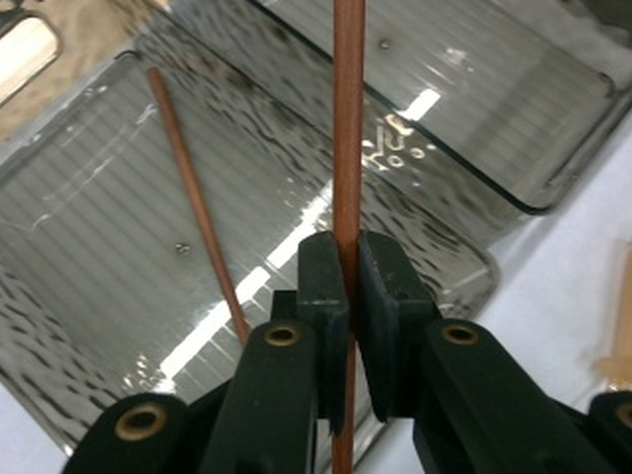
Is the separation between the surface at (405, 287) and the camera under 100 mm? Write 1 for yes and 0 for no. 1
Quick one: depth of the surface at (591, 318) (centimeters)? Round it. 23 cm
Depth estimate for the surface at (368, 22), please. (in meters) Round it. 0.28 m
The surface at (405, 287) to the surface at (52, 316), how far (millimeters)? 225 mm
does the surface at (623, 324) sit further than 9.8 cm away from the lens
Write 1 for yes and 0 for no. 1
